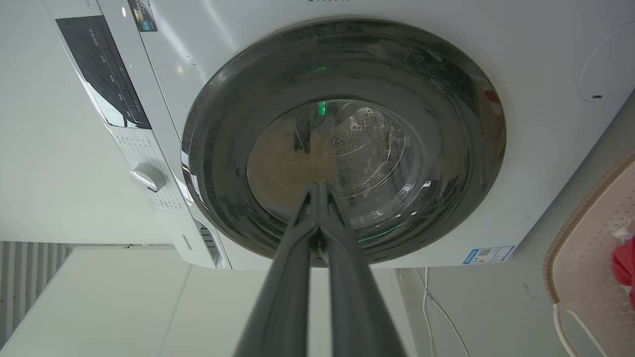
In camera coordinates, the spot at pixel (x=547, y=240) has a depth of 52.4 centimeters.
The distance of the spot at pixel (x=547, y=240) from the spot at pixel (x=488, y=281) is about 26.8 centimeters.
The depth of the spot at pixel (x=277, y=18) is 28.8 centimeters.
